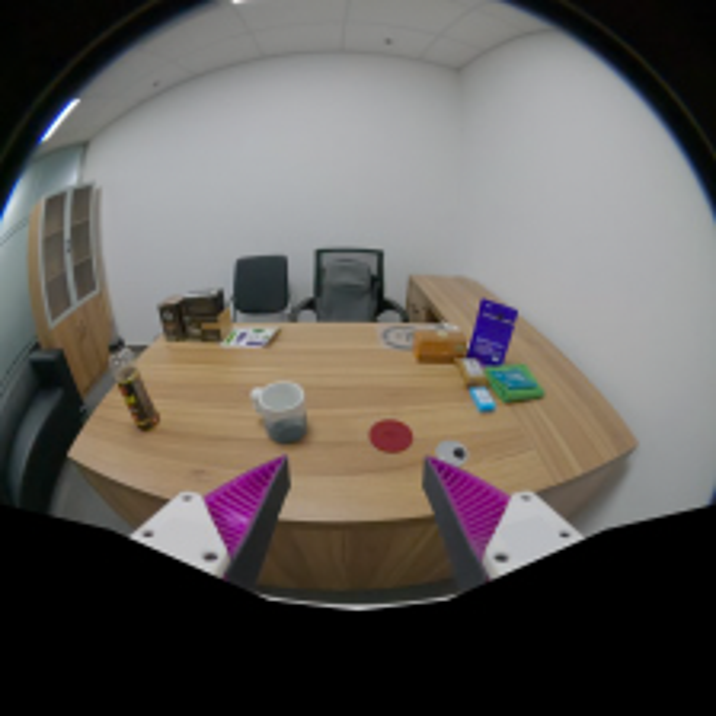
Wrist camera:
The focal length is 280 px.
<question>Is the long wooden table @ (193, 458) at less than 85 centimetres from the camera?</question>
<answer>yep</answer>
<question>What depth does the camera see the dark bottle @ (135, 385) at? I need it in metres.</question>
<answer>approximately 0.453 metres</answer>
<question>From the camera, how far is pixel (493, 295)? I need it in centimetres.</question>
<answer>approximately 148.0 centimetres</answer>
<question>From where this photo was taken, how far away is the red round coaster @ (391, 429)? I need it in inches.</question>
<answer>approximately 22.7 inches</answer>
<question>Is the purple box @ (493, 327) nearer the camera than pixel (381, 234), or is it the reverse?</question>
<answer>the purple box @ (493, 327)</answer>
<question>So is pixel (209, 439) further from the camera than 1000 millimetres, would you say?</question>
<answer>nope</answer>
